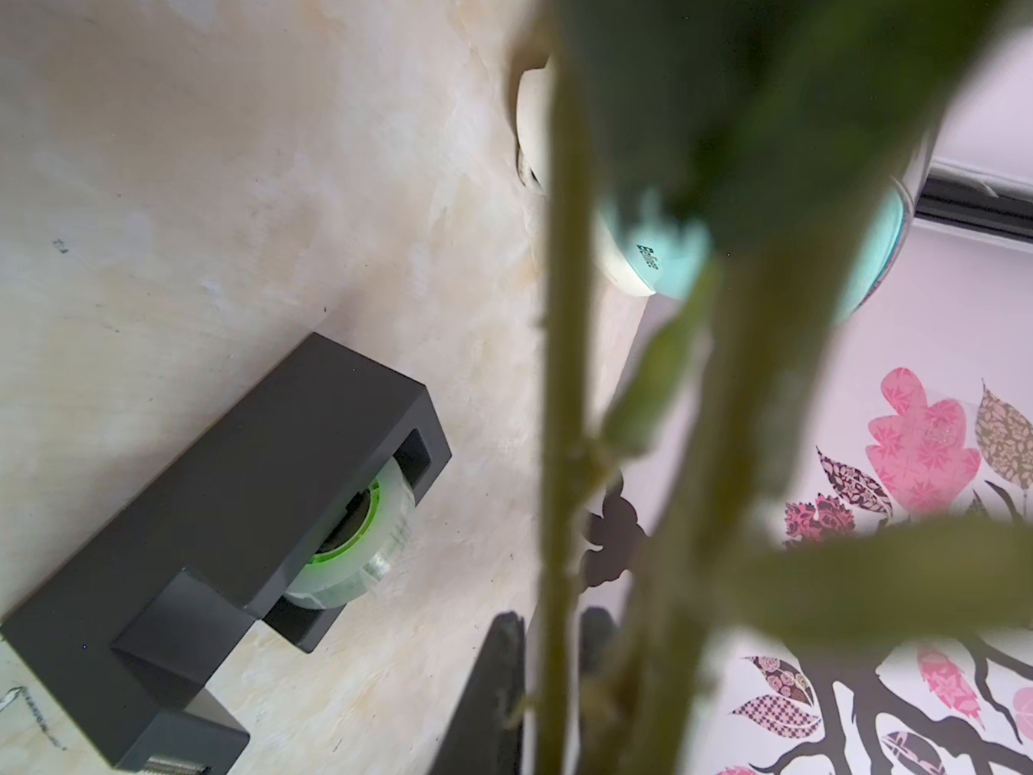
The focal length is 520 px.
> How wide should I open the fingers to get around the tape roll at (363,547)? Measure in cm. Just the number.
2.1
